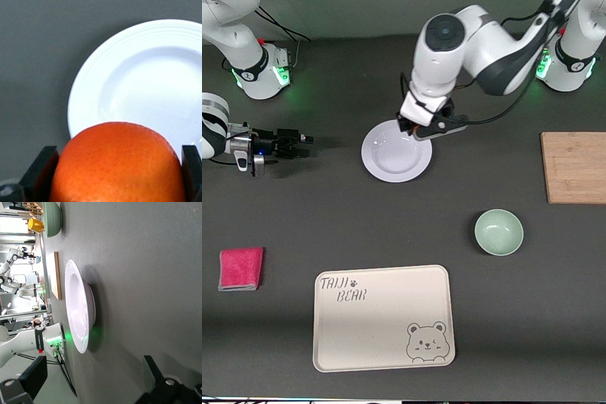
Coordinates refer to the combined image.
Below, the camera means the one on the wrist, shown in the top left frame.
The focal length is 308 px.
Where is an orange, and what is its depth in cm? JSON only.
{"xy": [115, 184], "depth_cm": 11.5}
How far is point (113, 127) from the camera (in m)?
0.143
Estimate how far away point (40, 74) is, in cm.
35.9
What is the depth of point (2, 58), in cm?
35.1
